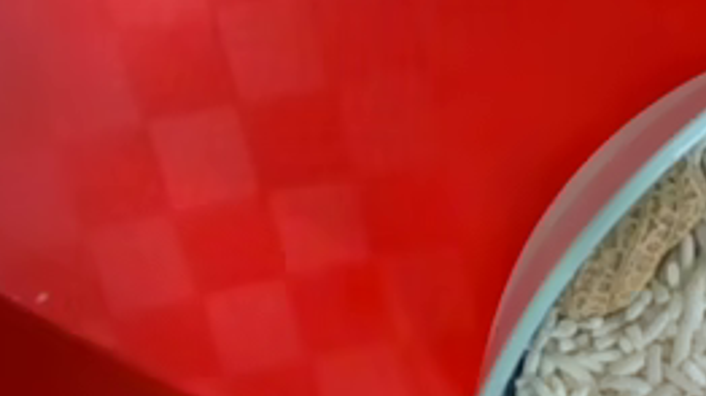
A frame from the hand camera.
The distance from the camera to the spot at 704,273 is 0.114 m.
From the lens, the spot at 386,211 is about 0.119 m away.
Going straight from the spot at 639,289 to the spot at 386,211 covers 0.036 m.
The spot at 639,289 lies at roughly 0.115 m from the camera.
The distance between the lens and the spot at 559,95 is 0.114 m.
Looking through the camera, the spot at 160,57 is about 0.115 m away.
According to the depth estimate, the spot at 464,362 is 0.125 m from the camera.
